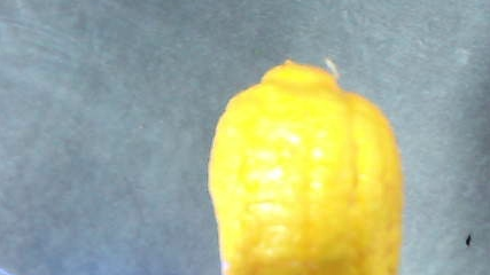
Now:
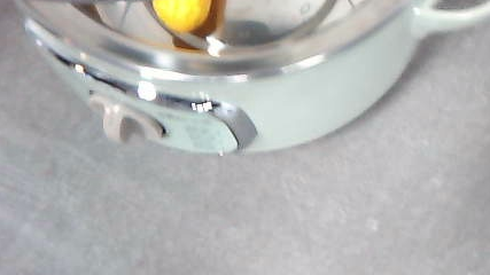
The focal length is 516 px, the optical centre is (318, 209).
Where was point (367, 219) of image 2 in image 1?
[455, 50]
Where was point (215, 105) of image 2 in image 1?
out of view
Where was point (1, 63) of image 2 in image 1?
out of view
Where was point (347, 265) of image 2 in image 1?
[428, 111]
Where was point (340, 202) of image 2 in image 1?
[418, 30]
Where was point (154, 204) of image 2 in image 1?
[193, 53]
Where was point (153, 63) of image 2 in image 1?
out of view
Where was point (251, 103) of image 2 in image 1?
out of view
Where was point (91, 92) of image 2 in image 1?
out of view
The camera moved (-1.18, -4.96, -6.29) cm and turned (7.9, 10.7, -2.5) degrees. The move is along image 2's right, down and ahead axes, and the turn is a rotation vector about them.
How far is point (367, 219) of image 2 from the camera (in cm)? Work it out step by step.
Same point in image 1: (455, 50)
Lens distortion: small
With the camera's turn undone = (455, 50) rotated by (-7.9, -10.7, 2.5) degrees = (358, 133)
Parallax in y = 133 − 219 = -86 px
Pixels from centre = 133 − 209 = -76 px
Depth = (focal length × move down − pixels from centre × move ahead) ÷ parallax = (516 × (-4.96) − (-76) × (-6.29)) ÷ (-86) = (-2559.36 − 478.04) ÷ (-86) = -3037.4 ÷ (-86) = 35.3 cm
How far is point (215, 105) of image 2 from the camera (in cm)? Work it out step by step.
Same point in image 1: out of view, so can't triangulate
Depth by eye ≈ 24.5 cm
